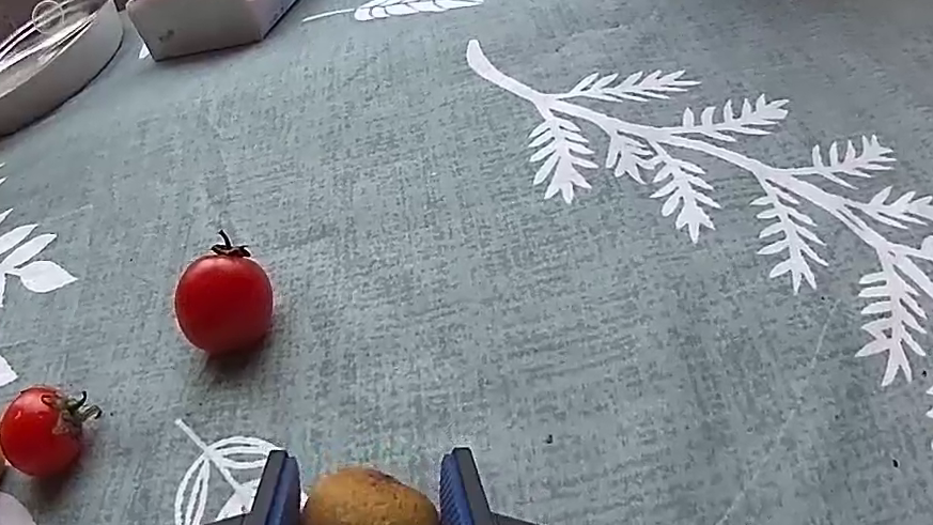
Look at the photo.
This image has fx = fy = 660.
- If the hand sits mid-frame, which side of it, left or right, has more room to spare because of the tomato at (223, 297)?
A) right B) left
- A) right
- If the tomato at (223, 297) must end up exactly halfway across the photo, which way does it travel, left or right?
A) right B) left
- A) right
